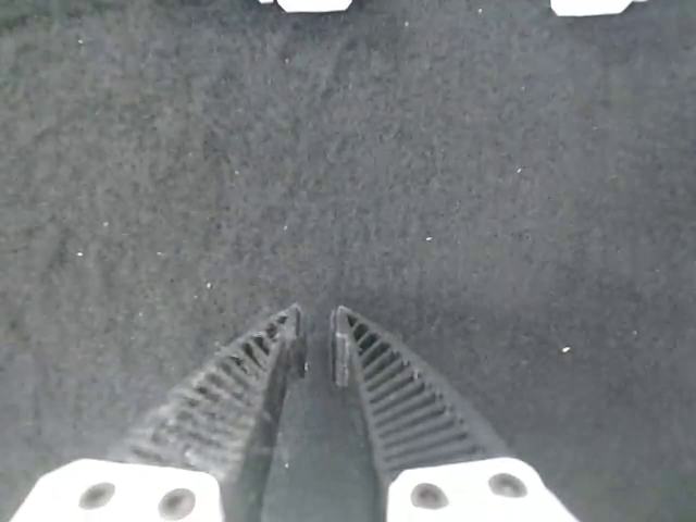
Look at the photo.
Prompt: Going by depth from the camera, is the spot at pixel (183, 450) the nearer one relative to the spot at pixel (100, 317)?
Response: yes

Prompt: Depth estimate for the spot at pixel (232, 458), please.
Response: 7.7 centimeters

Prompt: Please compute the straight-line distance between the spot at pixel (661, 143) and the spot at pixel (100, 317).
Response: 16.1 centimeters

Prompt: Estimate depth: the spot at pixel (583, 501).
Response: 12.6 centimeters

